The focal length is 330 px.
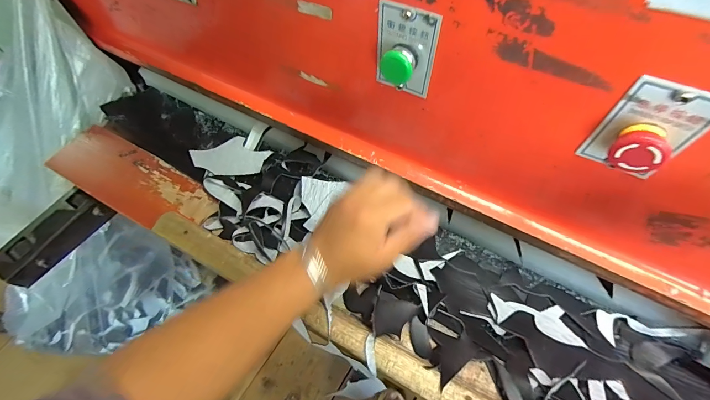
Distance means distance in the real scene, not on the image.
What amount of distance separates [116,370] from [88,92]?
0.58 metres

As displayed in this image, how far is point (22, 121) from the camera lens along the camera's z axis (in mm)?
620

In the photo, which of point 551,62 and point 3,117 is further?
point 3,117

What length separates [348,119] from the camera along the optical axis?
64.1cm

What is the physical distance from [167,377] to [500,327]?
1.266 ft

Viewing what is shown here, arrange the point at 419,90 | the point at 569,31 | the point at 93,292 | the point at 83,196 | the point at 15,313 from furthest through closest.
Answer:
the point at 93,292 > the point at 15,313 > the point at 83,196 > the point at 419,90 > the point at 569,31

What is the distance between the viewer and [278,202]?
505 mm

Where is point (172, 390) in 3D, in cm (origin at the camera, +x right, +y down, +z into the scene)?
(-14.9, 15.6, 26.8)

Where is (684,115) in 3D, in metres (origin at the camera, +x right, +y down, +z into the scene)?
(0.243, -0.062, 0.243)

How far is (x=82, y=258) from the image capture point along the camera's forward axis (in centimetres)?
80.3

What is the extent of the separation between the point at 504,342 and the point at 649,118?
0.30 meters

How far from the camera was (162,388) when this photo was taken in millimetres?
265

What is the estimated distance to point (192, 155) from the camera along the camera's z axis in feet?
1.91

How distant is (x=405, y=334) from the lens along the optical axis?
1.431 ft

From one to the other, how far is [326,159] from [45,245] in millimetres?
480

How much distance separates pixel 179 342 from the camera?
276 mm

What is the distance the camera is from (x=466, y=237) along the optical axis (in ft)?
1.70

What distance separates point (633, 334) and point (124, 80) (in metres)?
0.95

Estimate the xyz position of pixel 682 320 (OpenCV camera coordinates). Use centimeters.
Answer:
(41.1, 15.0, 41.4)

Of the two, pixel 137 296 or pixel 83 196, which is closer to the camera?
pixel 83 196

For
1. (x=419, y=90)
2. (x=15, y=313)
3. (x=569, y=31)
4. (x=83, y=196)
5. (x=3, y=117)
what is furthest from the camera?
(x=15, y=313)

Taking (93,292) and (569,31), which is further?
(93,292)

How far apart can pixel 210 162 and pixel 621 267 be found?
62.3 centimetres
